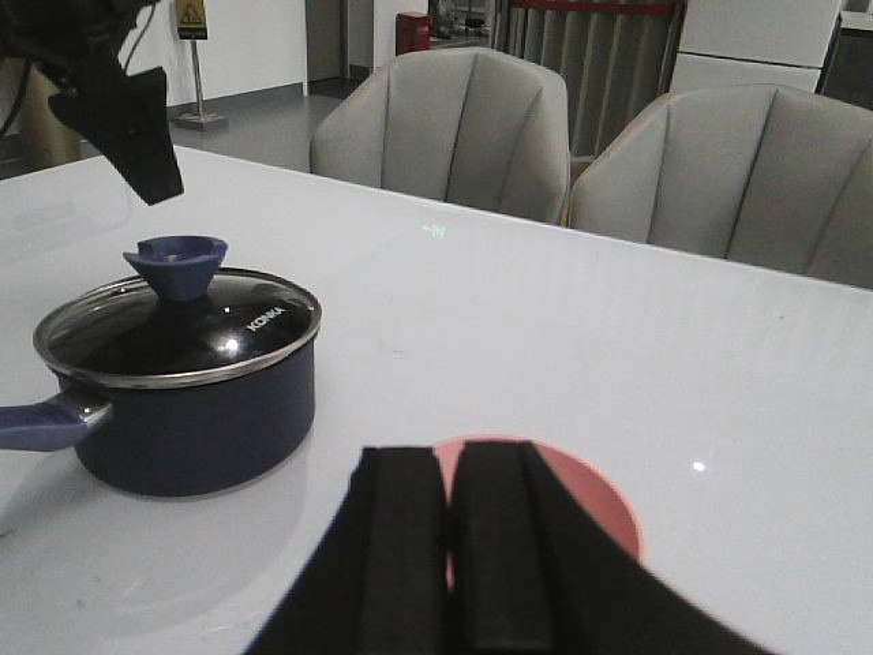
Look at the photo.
Prompt: How far does the lid extend at its longest? Answer in a sentence.
Response: The actual length of the lid is close to 17.1 cm.

Prompt: Please report the distance between the lens and the pot. Answer in a sentence.
Response: In camera coordinates, the pot has a depth of 38.0 cm.

Prompt: what's the real distance the pot at x=180, y=362 to the lid at x=131, y=335
Answer in a sentence.
Response: The straight-line distance between the pot at x=180, y=362 and the lid at x=131, y=335 is 4.1 cm.

